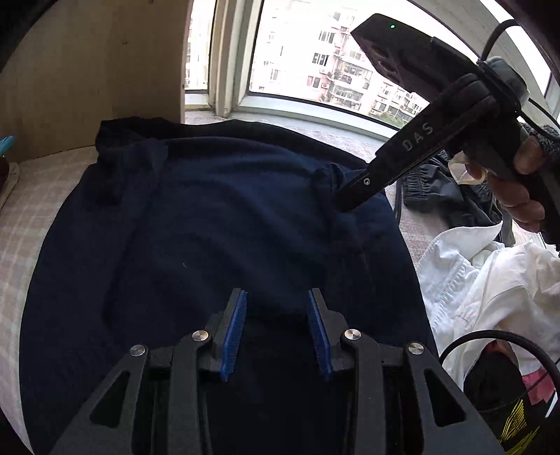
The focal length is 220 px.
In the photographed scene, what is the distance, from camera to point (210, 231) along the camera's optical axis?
0.173 meters

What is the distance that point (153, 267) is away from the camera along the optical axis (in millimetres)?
146

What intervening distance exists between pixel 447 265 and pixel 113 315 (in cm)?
30.5

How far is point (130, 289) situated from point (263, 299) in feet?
0.340

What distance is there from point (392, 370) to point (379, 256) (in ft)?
0.393

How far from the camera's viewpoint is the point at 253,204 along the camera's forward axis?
19.7 centimetres

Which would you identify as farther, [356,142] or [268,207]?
[356,142]

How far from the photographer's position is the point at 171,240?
0.163m

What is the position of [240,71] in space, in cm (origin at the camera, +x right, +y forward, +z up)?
(-6.2, 28.2, 28.3)

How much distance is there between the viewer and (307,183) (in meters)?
0.225

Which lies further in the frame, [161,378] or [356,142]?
[356,142]

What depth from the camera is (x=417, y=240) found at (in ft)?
0.694

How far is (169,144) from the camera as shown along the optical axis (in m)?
0.220

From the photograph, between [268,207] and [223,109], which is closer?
[268,207]

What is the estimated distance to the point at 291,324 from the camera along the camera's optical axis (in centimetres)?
14.2

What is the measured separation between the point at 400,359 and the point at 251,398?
0.314ft

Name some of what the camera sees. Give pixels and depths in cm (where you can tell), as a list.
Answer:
- checked bed cover [21, 224]
- navy garment [224, 217]: 18.3 cm
- window [315, 63]

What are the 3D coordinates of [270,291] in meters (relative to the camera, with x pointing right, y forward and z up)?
(-0.005, 0.154, -0.040)
